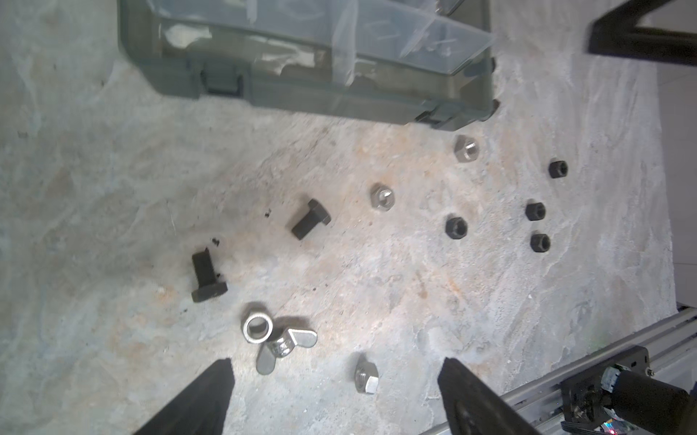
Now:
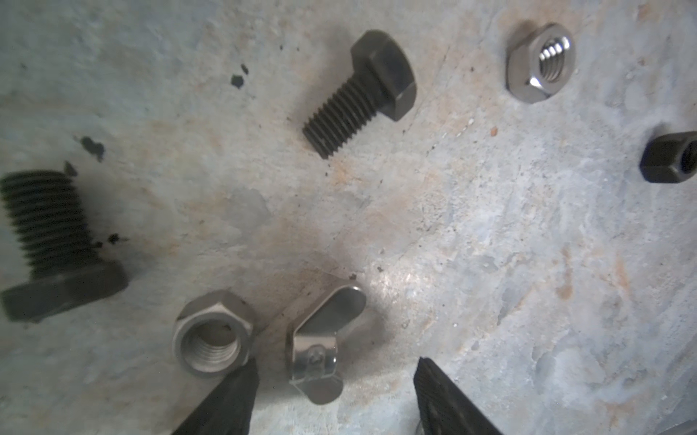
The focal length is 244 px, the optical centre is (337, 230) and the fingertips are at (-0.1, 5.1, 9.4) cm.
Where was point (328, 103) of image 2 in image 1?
[301, 220]
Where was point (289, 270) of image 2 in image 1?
[286, 286]
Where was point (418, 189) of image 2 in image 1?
[340, 249]
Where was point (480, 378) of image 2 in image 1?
[386, 344]
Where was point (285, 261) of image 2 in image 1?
[284, 282]
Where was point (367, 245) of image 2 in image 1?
[320, 274]
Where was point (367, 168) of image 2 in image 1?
[317, 242]
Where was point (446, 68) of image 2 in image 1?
[346, 202]
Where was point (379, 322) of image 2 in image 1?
[328, 311]
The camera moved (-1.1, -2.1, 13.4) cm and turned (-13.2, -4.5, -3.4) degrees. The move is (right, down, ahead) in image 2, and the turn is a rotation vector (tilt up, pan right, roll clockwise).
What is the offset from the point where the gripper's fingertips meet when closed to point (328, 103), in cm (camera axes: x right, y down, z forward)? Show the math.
In image 1: (301, 220)
Lens distortion: small, but non-square pixels can throw off triangulation
Estimated depth ≈ 7.7 cm
Right of the camera ≈ -0.3 cm
Down from the camera ≈ -3.7 cm
From the fingertips = (right, down, depth) - fingertips = (-0.3, -3.7, 7.7) - (-0.1, 5.1, 9.4) = (-0.2, -8.8, -1.7) cm
Is that point where the fingertips would close? no
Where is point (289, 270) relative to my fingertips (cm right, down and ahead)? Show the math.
In image 1: (286, 286)
Lens distortion: small, but non-square pixels can throw off triangulation
Estimated depth ≈ 9.4 cm
Right of the camera = (x - centre x) × depth / focal length = (289 - 337) × 9.4 / 244 = -1.8 cm
Down from the camera = (y - centre y) × depth / focal length = (270 - 230) × 9.4 / 244 = 1.5 cm
From the fingertips = (right, down, depth) - fingertips = (-1.8, 1.5, 9.4) - (-0.1, 5.1, 9.4) = (-1.7, -3.6, 0.0) cm
Is that point where the fingertips would close? no
